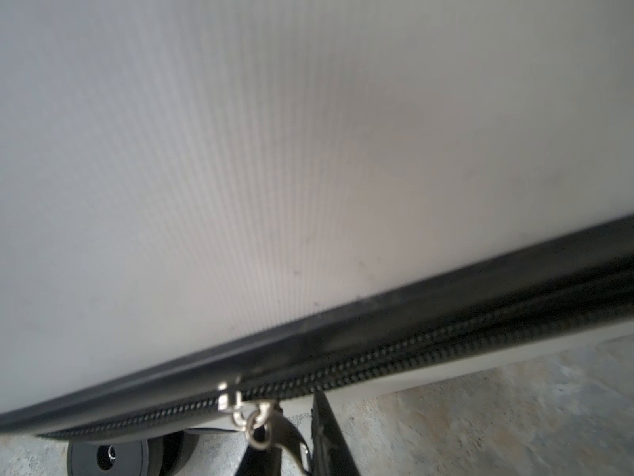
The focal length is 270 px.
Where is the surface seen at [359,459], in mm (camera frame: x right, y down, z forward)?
(23, 116, 145)

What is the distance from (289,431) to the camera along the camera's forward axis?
0.256 feet

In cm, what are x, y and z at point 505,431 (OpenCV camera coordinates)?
(9.6, 9.3, 14.0)

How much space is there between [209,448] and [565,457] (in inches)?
7.61

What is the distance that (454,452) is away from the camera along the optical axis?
140 mm

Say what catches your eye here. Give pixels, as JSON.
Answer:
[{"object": "black spinner wheel", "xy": [109, 453]}, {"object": "slider", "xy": [228, 400]}]

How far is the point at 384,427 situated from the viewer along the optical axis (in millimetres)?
151

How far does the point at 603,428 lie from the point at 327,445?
6.08 inches

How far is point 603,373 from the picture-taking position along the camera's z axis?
0.480 ft

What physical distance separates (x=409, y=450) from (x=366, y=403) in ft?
0.097

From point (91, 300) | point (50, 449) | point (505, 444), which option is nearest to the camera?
point (91, 300)

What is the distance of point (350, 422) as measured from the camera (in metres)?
0.155

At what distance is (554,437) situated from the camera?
0.446ft

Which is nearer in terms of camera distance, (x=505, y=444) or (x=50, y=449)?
(x=505, y=444)

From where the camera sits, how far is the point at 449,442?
0.142 m

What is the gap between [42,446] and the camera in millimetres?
189

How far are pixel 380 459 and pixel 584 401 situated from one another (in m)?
0.104

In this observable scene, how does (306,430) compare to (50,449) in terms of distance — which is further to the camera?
(50,449)
